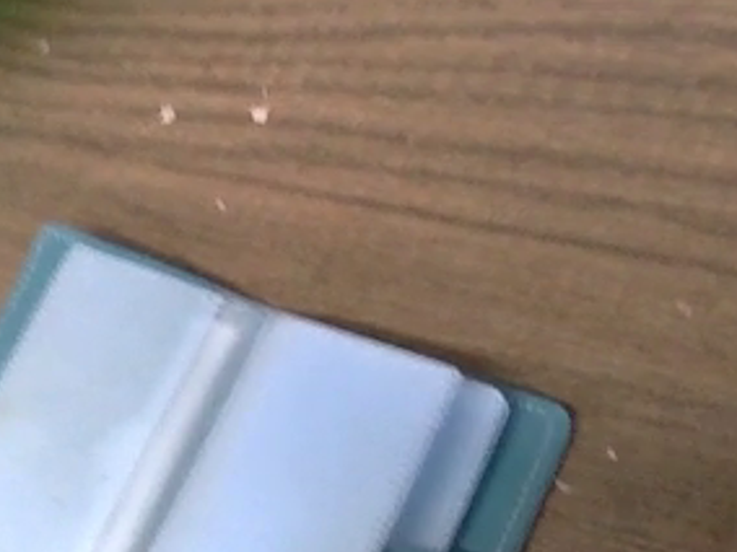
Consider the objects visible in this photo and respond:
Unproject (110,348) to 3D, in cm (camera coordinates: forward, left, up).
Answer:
(26.5, 6.9, -1.9)

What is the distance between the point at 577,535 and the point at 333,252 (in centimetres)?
9.7

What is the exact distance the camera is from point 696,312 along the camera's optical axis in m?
0.232

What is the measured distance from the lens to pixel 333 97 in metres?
0.294

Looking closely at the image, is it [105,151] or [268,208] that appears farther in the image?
[105,151]

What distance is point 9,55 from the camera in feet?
1.160

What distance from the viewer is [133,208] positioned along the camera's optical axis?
0.301 metres

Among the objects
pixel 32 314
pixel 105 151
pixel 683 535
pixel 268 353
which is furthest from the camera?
pixel 105 151

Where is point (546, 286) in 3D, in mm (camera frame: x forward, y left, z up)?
(246, -41, -3)

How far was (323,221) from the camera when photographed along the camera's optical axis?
27.7cm

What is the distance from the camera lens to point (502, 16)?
11.30 inches

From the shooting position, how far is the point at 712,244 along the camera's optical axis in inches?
9.38

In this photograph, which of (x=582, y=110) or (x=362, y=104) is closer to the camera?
(x=582, y=110)

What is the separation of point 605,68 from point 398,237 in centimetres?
6.6

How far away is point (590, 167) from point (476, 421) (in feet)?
0.240

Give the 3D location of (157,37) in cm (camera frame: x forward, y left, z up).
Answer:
(33.1, 6.9, 7.7)

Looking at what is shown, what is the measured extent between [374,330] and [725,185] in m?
0.087

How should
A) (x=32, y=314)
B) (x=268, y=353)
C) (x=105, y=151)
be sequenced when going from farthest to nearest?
(x=105, y=151), (x=32, y=314), (x=268, y=353)

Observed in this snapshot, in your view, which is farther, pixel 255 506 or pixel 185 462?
pixel 185 462

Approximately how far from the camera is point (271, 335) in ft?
0.814

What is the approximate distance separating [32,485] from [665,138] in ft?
0.589

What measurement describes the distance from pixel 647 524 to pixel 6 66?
263 millimetres

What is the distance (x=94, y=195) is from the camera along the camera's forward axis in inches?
12.19
